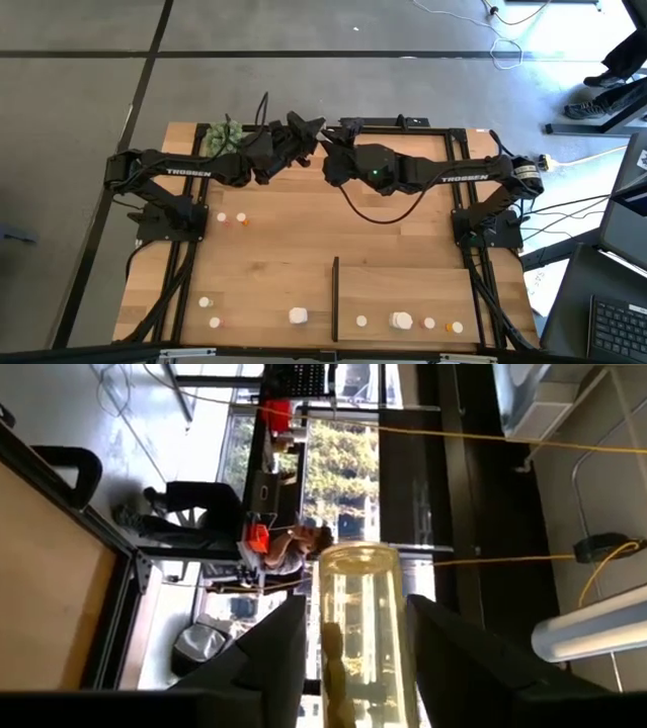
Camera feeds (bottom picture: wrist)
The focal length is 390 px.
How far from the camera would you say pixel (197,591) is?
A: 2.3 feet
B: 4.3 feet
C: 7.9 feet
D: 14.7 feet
C
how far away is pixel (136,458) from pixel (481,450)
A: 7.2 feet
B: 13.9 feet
A
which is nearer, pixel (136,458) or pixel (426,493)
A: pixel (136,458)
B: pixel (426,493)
A
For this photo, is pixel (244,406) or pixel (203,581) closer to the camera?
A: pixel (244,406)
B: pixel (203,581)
B
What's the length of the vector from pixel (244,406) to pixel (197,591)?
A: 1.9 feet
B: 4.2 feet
B
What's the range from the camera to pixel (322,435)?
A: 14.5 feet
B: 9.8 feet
B
